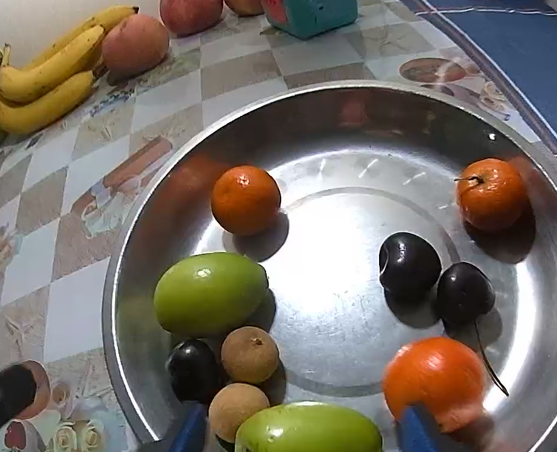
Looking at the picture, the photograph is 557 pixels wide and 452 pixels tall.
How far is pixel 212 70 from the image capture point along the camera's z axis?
32.3 centimetres

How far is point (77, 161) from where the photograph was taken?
30.4cm

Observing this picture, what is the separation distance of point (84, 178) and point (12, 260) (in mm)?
95

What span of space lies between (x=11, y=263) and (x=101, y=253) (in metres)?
0.113

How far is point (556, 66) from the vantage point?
0.820 feet

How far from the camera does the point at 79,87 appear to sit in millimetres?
359

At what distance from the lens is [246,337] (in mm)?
153

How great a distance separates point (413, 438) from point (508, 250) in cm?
11.9

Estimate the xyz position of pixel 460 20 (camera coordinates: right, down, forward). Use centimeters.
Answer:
(17.4, -22.2, 30.8)

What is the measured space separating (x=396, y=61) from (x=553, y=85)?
13.5cm

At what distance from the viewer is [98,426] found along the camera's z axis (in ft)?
0.542

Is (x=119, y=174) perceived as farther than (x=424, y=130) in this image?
Yes

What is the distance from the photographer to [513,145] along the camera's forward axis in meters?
0.167

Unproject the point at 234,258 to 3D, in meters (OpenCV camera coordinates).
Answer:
(-0.020, 0.014, 0.167)

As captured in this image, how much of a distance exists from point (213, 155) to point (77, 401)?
166mm

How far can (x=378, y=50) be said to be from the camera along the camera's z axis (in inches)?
11.38

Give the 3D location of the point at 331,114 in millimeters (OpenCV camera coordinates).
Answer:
(31, -69, 220)

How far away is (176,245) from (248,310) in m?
0.066

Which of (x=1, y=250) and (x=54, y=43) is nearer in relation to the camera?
(x=1, y=250)

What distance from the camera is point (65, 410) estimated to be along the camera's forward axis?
0.577 ft

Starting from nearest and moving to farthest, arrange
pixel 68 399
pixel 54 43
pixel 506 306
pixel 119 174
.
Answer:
1. pixel 506 306
2. pixel 68 399
3. pixel 119 174
4. pixel 54 43

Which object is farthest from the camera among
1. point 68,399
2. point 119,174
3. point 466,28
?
point 466,28

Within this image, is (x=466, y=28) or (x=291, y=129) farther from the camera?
(x=466, y=28)
